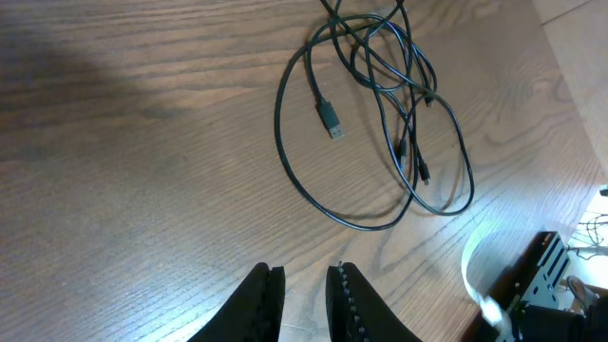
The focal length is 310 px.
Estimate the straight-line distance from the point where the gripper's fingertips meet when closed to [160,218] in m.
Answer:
0.182

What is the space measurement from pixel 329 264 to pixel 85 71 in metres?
0.264

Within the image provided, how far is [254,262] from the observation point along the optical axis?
270 mm

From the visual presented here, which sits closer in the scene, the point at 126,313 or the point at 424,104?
the point at 126,313

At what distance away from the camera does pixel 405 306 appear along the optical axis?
34.8 cm

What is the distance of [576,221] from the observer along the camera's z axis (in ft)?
1.984

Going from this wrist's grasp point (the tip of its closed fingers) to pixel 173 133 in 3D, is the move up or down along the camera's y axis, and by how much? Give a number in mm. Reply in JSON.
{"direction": "up", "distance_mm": 65}

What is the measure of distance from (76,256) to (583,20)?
0.938 meters

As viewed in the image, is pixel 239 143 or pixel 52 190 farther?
pixel 239 143

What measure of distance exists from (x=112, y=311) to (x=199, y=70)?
201 mm

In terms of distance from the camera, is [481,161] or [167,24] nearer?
[167,24]

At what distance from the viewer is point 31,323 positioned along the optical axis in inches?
7.56

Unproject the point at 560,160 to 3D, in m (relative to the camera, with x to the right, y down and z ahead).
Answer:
(0.516, -0.023, 0.620)

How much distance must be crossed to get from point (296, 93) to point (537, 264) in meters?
0.446

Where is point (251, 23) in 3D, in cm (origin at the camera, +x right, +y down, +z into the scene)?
(-5.6, -15.0, 31.1)

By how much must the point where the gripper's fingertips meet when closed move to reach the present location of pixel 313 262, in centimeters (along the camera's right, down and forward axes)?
(0.8, 5.5, 20.4)

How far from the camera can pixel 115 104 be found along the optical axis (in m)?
0.237

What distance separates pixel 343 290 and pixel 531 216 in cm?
58.4

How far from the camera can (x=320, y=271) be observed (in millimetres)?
301

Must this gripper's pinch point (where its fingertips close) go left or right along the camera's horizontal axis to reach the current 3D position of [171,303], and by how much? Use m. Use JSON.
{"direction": "left", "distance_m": 0.101}

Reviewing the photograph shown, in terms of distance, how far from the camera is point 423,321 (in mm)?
357

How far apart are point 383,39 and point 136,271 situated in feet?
1.261

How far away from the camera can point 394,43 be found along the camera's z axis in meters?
0.419

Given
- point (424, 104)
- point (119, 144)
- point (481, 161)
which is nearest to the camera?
point (119, 144)

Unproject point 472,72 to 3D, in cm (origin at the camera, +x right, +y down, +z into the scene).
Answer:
(27.5, -16.3, 50.7)

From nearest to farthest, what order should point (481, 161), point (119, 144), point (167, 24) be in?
point (119, 144) < point (167, 24) < point (481, 161)

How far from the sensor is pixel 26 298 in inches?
7.59
